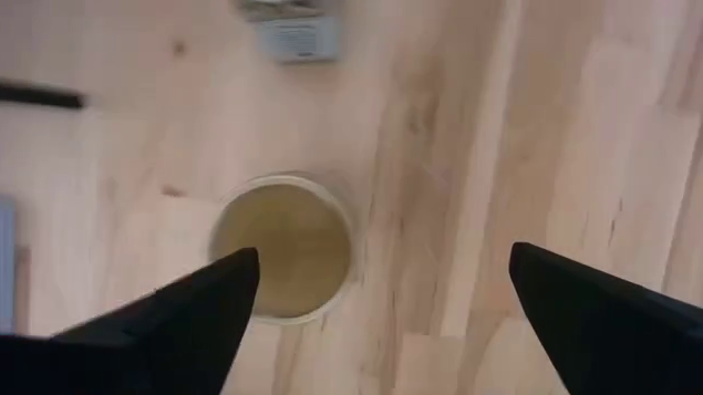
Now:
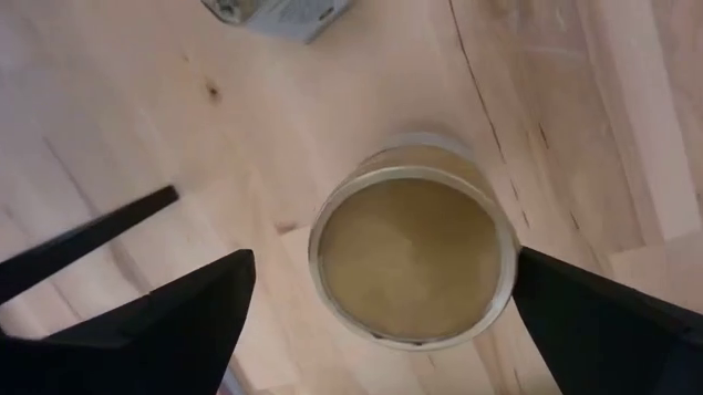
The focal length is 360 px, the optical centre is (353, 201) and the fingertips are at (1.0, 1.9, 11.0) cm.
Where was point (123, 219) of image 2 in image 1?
[8, 93]
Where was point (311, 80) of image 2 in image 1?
[268, 92]
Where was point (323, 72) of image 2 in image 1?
[281, 92]
